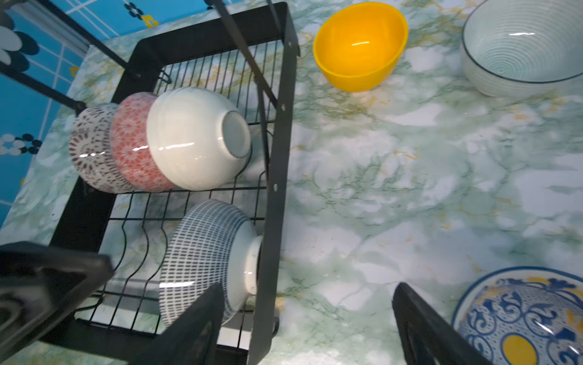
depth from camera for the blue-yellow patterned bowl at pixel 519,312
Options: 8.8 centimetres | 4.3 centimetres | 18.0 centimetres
18.0 centimetres
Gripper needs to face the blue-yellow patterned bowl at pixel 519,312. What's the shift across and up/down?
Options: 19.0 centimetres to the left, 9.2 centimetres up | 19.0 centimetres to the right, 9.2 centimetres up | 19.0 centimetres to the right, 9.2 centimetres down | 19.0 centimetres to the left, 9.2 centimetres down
19.0 centimetres to the right, 9.2 centimetres down
